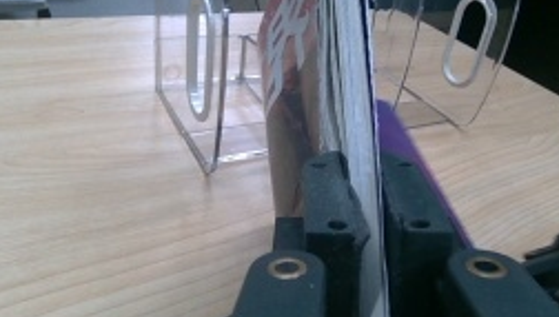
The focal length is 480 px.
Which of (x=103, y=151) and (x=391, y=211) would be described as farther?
(x=103, y=151)

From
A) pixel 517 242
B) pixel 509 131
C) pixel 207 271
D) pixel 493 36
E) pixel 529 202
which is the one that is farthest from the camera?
pixel 509 131

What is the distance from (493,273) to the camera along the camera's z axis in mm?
69

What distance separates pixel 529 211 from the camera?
0.343 m

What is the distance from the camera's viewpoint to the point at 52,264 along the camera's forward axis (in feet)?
0.805

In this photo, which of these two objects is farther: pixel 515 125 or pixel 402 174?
pixel 515 125

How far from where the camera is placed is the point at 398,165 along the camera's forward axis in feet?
0.331

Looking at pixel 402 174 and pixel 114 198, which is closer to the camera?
pixel 402 174

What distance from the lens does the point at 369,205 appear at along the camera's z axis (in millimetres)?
90

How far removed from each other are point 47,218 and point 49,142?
0.074 m

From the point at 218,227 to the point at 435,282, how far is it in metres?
0.215

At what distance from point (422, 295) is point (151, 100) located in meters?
0.342

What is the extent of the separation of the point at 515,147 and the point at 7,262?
394 mm

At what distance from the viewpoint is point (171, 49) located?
1.250 feet

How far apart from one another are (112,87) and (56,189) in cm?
13.1

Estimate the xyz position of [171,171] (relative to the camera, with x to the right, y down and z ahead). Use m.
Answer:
(-0.070, 0.009, 0.319)

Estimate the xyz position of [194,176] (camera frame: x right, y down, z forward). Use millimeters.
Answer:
(-56, 12, 320)

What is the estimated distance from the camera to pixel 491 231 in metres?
0.318

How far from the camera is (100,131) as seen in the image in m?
0.345

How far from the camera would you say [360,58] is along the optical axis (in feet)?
0.318

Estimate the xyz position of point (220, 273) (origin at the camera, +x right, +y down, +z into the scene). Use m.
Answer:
(-0.031, 0.061, 0.256)

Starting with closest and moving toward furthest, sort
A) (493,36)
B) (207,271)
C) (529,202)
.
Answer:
1. (207,271)
2. (529,202)
3. (493,36)

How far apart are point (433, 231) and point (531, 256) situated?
195 millimetres
